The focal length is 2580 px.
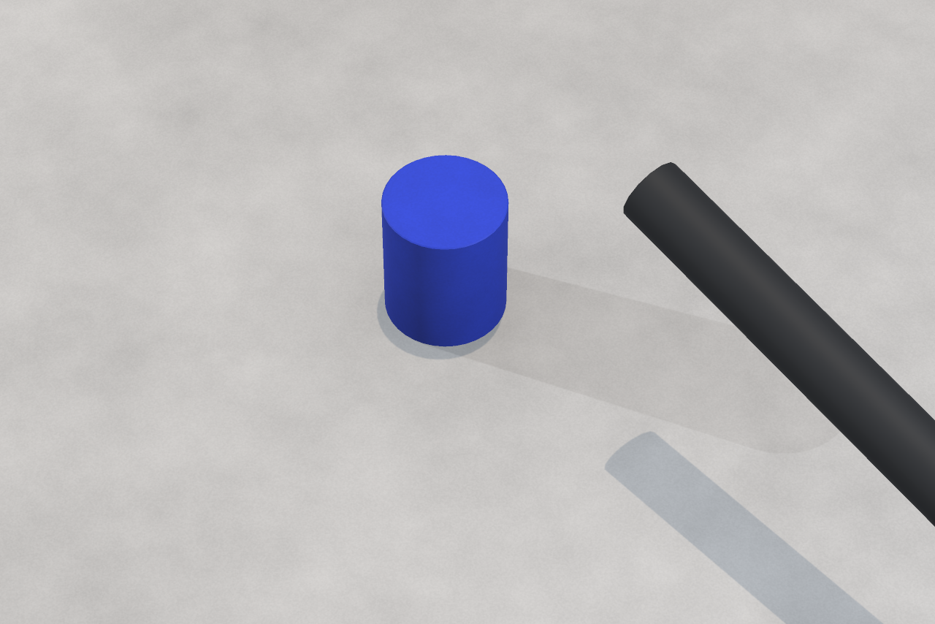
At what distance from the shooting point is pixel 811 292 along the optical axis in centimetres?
91.4

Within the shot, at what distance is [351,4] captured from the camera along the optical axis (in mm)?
1007

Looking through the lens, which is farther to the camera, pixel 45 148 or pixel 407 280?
pixel 45 148

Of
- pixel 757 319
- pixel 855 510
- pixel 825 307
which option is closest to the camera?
pixel 757 319

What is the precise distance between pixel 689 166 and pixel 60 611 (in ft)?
0.947

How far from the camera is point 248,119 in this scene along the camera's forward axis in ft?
3.174

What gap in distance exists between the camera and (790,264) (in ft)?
3.025

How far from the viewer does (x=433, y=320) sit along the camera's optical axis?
0.887 m

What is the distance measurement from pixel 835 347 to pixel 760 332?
0.075 ft

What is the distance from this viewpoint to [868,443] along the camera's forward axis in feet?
2.457

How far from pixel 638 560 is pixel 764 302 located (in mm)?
119

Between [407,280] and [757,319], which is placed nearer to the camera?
[757,319]

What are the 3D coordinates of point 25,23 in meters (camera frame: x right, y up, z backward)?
(-0.171, 0.112, -1.000)

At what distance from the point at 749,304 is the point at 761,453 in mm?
117

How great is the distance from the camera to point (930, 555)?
842 mm

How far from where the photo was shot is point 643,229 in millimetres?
783

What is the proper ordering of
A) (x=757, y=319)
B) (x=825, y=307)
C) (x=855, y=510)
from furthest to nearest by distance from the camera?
(x=825, y=307) > (x=855, y=510) > (x=757, y=319)

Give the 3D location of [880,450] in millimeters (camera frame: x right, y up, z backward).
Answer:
(120, -40, -746)

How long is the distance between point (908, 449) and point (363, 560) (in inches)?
7.60

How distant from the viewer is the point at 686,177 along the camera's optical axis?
78.3cm

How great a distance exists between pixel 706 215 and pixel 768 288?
0.030 meters

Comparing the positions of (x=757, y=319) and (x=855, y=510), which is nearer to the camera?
(x=757, y=319)

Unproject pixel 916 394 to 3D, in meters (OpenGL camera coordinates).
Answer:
(0.154, -0.028, -0.885)
